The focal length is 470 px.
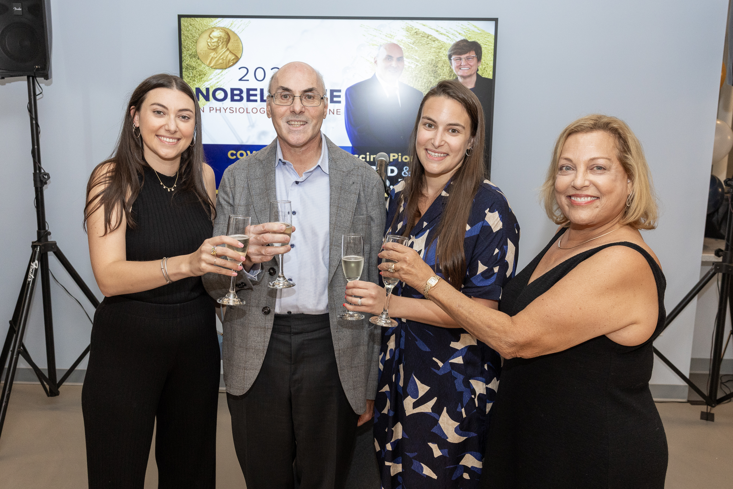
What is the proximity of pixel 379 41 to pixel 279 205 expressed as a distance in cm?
256

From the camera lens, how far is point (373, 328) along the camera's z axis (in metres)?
2.01

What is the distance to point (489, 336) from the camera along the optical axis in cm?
148

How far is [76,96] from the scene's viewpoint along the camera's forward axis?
12.7 ft

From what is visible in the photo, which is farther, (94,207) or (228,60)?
(228,60)

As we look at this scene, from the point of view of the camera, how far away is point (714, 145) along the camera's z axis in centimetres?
414

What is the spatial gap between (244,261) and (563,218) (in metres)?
1.23

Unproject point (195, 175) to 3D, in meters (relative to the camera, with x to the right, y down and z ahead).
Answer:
(-0.77, -0.31, 2.12)

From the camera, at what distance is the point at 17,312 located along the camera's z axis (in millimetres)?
3557

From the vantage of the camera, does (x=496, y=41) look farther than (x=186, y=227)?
Yes

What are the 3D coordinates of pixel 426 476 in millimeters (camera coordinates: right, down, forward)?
(224, 862, 1764)

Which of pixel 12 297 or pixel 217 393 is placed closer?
pixel 217 393

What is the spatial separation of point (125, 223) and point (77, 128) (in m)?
2.67

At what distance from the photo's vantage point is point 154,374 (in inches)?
73.5

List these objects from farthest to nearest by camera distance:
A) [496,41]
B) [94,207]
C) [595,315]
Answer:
[496,41]
[94,207]
[595,315]

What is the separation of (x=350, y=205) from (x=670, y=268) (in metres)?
3.38

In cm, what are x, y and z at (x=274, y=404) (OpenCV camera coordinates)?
(-38, 66, 195)

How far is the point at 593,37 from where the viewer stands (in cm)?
376

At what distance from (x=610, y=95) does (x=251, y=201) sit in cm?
325

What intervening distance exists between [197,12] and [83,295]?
8.51ft

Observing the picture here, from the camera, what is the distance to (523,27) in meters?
3.76

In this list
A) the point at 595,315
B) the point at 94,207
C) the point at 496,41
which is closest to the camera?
the point at 595,315

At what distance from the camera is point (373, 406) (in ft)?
6.93
